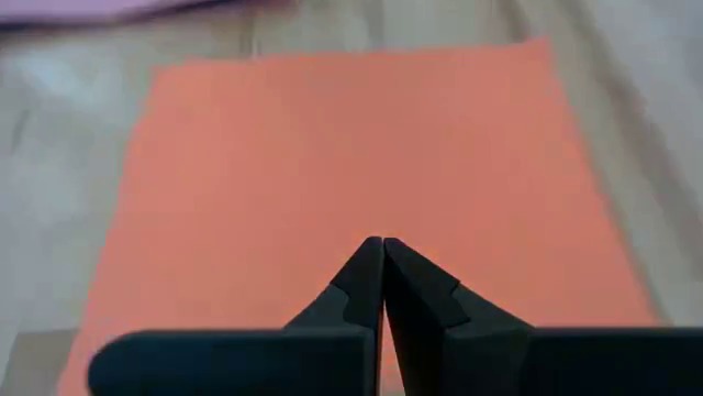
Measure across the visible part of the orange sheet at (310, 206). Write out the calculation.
Real span ≈ 29.3 cm
Endpoints: (109, 232), (590, 172)
Span in pixels = √((590 − 109)² + (232 − 172)²) = 485 px
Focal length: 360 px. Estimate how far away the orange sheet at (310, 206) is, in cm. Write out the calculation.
Distance = focal length × real span ÷ span in pixels = 360 × 29.3 ÷ 485 = 21.7 cm
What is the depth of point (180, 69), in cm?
26.6
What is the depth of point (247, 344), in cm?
3.3
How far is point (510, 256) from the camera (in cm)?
19.4
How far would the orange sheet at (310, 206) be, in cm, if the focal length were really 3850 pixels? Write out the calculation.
Distance = focal length × real span ÷ span in pixels = 3850 × 29.3 ÷ 485 = 232.6 cm
